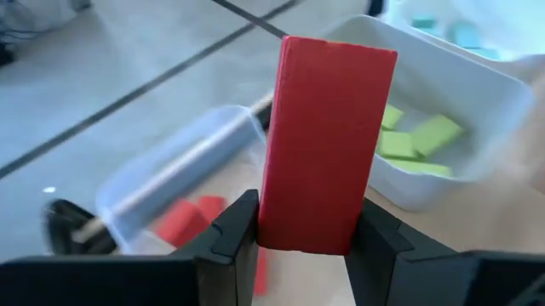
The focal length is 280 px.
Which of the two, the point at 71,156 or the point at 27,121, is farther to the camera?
the point at 27,121

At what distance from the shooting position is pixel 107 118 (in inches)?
62.59

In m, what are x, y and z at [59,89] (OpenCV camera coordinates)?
(-1.399, -0.429, 1.775)

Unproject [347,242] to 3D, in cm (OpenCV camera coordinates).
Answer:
(2.2, 2.7, 8.4)

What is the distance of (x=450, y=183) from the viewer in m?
0.200

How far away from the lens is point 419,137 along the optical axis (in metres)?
0.293

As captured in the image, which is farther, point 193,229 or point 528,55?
point 528,55

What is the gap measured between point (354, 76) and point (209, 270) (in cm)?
5.6

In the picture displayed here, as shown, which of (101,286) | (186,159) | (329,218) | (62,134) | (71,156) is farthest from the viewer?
(62,134)

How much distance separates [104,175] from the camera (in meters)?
1.364

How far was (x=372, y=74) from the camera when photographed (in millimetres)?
70

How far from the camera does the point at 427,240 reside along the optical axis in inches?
2.67

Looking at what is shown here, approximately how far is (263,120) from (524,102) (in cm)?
24.4

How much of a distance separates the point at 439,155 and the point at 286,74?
287 millimetres

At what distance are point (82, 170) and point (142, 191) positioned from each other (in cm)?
142.1

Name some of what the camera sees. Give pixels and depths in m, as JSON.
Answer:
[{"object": "bin", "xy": [163, 182], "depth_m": 0.264}, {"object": "red block", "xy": [325, 144], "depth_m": 0.075}]

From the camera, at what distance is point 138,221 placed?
0.263 metres

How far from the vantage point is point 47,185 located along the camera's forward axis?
1.357 meters
